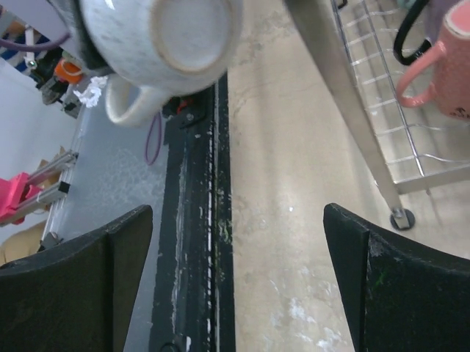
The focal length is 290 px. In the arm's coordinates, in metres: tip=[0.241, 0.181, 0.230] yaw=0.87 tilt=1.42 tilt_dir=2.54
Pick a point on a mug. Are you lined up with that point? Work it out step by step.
Mug: pixel (449, 54)
Where the gripper would land if lowered vertically: (355, 274)
Gap right in the image ≈ 0.130 m
Gap up in the image ≈ 0.132 m
Image right, in the arm's axes = (cos(yaw), sin(yaw)) = (cos(0.87), sin(0.87)) = (0.645, 0.764)
Image up, in the arm's axes = (-sin(yaw), cos(yaw)) = (-0.764, 0.645)
Move = gap right * image right + gap up * image up = 0.130 * (0.645, 0.764) + 0.132 * (-0.764, 0.645) = (-0.017, 0.184) m
New position = tip + move = (0.241, 0.181) + (-0.017, 0.184) = (0.224, 0.365) m
Distance to move = sqrt((-0.017)^2 + 0.184^2) = 0.185 m
Lined up (within 0.02 m)? 0.185 >= 0.02, so no
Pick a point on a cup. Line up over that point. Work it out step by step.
Cup: pixel (435, 18)
Where the gripper would land if lowered vertically: (355, 274)
Gap right in the image ≈ 0.138 m
Gap up in the image ≈ 0.195 m
Image right, in the arm's axes = (cos(yaw), sin(yaw)) = (cos(0.87), sin(0.87)) = (0.645, 0.764)
Image up, in the arm's axes = (-sin(yaw), cos(yaw)) = (-0.764, 0.645)
Move = gap right * image right + gap up * image up = 0.138 * (0.645, 0.764) + 0.195 * (-0.764, 0.645) = (-0.060, 0.231) m
New position = tip + move = (0.241, 0.181) + (-0.060, 0.231) = (0.181, 0.412) m
Distance to move = sqrt((-0.060)^2 + 0.231^2) = 0.239 m
Lined up already (within 0.02 m)? 0.239 >= 0.02, so no
